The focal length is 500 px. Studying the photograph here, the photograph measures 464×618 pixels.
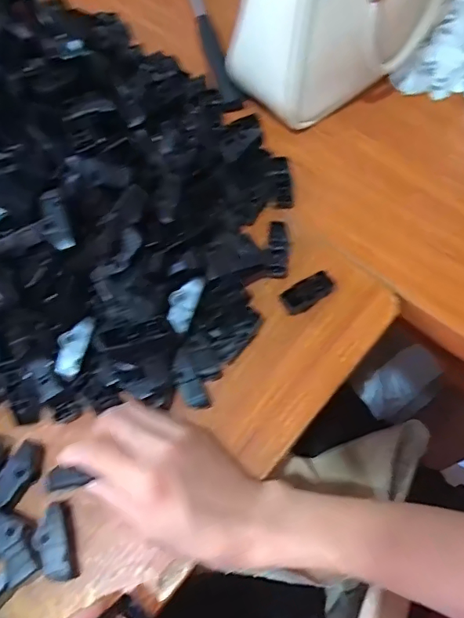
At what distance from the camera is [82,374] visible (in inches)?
13.63

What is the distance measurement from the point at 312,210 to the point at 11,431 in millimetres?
301

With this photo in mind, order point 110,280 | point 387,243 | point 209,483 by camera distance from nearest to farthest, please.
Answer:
point 209,483 → point 110,280 → point 387,243

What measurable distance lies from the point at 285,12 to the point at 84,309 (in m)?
0.280

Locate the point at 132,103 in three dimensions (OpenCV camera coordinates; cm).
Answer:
(-8.6, -17.8, 42.8)

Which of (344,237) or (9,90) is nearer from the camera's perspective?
(9,90)

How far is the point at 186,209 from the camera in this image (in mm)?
403

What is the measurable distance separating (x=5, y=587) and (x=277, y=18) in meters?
0.447

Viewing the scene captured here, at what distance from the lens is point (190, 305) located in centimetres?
35.5

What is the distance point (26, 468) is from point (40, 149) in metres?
0.218

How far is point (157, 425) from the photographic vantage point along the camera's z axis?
0.305 m

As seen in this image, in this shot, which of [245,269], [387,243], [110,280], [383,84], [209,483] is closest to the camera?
[209,483]

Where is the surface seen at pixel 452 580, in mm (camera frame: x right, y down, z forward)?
(134, 164, 300)

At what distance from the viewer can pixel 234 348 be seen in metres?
0.371

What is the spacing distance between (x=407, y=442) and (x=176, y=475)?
25.3cm

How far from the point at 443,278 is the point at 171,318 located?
0.765 feet

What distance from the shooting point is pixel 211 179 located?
420mm

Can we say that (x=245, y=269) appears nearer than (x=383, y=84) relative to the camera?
Yes

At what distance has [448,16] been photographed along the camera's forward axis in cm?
48.8

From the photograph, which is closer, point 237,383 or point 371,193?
point 237,383

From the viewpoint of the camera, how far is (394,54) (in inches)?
17.93

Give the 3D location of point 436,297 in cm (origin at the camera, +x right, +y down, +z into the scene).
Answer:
(16.8, -1.0, 40.8)

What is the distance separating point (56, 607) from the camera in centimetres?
30.8
